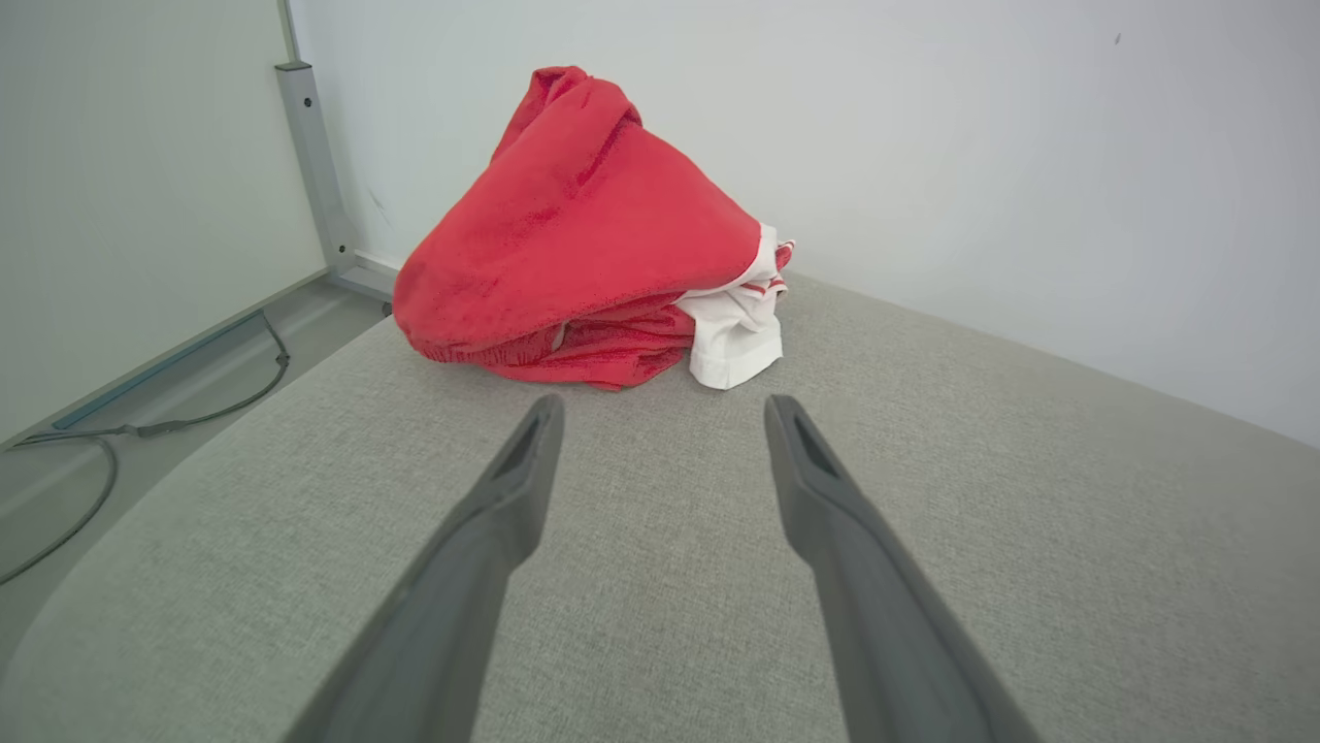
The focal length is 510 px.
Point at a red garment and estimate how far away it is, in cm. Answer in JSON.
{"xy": [593, 228], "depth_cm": 27.0}
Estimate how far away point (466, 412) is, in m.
0.264
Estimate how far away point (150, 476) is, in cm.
57.0
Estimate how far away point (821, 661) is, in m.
0.192
